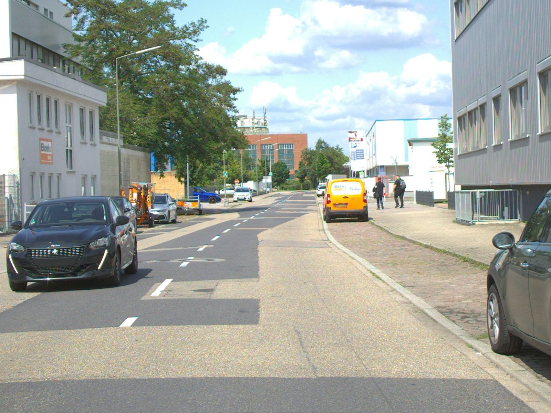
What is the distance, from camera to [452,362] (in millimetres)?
10549

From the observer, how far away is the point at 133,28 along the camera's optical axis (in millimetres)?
70512

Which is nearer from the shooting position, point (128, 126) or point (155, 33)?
point (128, 126)

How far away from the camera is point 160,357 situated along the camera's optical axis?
10587mm

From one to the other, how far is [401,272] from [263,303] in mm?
6090

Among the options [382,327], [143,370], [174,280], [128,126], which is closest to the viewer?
[143,370]

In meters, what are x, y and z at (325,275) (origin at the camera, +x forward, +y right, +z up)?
(20.66, 0.88, -1.19)

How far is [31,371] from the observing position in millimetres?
9827

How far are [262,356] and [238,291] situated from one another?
263 inches

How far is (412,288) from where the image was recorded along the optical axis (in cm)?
1838

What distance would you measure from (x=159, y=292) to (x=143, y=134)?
51.9 meters

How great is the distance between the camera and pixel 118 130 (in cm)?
6581

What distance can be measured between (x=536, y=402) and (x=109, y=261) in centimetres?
1097

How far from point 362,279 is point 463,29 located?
106 feet

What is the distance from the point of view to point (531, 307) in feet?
31.4

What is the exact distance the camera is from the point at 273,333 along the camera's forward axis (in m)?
12.2

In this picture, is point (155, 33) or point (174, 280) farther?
point (155, 33)

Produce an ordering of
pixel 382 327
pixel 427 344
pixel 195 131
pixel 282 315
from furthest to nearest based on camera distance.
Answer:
1. pixel 195 131
2. pixel 282 315
3. pixel 382 327
4. pixel 427 344

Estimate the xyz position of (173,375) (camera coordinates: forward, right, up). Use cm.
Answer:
(951, -82, -135)

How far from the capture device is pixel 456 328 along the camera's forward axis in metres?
13.2

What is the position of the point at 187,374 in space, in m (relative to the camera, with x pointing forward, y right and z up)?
(9.55, -0.71, -1.35)

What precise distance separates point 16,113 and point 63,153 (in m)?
5.24

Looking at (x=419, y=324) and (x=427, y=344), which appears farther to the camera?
(x=419, y=324)
